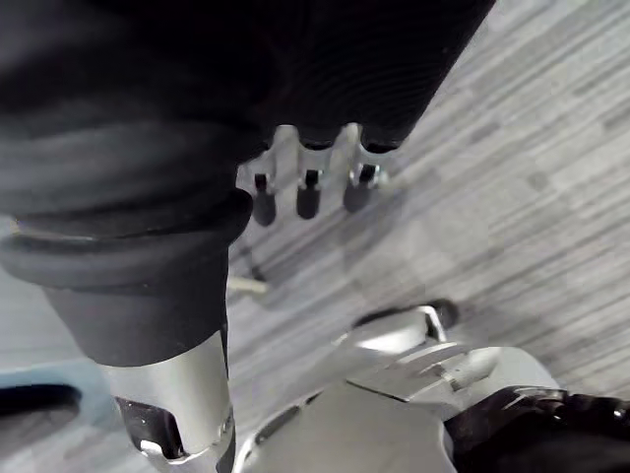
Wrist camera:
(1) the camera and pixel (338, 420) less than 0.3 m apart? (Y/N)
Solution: Y
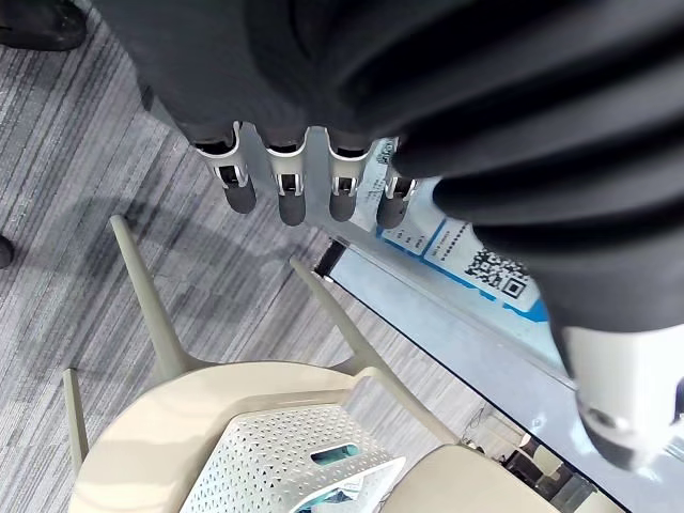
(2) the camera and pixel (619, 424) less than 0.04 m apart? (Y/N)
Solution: N
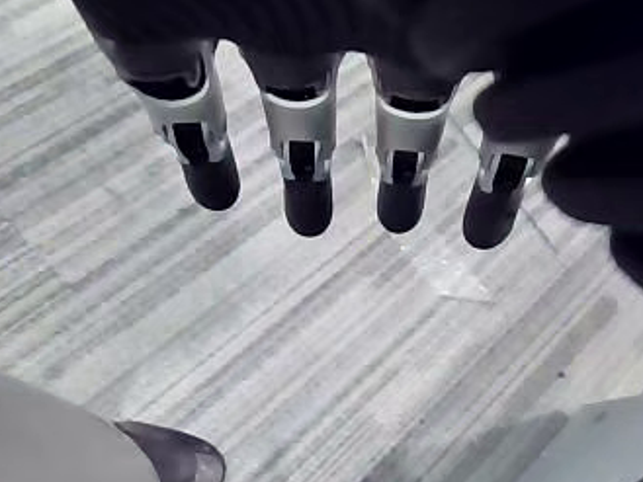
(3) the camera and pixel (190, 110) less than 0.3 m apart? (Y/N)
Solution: Y
